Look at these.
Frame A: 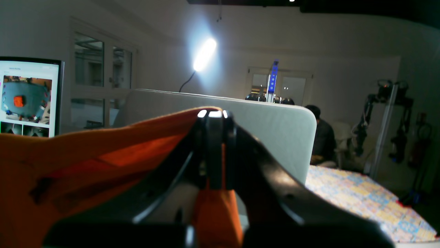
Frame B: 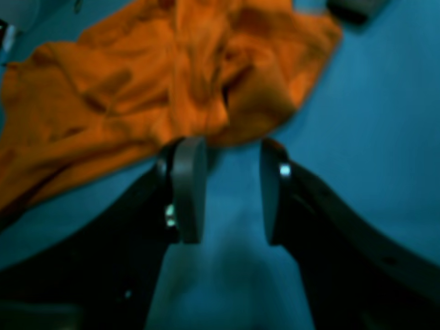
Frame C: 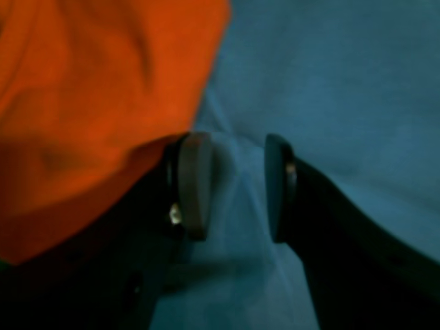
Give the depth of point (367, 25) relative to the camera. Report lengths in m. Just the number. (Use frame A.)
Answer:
2.97
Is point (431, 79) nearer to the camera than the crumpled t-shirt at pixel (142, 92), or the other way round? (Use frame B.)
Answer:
point (431, 79)
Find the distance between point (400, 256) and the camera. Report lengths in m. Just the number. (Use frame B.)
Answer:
0.05
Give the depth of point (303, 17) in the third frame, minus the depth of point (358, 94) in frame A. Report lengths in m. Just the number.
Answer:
-2.98
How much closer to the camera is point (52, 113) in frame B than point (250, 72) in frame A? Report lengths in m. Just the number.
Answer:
3.10
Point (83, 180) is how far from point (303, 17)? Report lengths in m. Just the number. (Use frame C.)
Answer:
0.14
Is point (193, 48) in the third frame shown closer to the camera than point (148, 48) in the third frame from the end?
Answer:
yes
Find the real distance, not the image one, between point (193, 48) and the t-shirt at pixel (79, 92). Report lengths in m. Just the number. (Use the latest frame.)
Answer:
0.06
